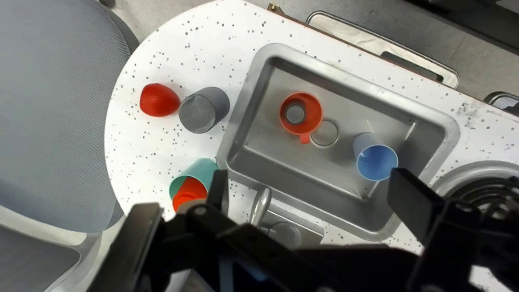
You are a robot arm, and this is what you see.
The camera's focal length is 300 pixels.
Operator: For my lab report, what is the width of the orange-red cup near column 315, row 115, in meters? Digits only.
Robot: 0.054
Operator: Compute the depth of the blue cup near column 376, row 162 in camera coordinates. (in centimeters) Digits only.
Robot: 34.8
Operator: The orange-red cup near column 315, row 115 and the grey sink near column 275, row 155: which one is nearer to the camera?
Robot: orange-red cup
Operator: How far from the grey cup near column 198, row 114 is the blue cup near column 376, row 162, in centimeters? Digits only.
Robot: 21.2
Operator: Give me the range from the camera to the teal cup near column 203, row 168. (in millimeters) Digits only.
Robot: 374
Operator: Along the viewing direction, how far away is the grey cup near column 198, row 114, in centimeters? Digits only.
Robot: 32.6
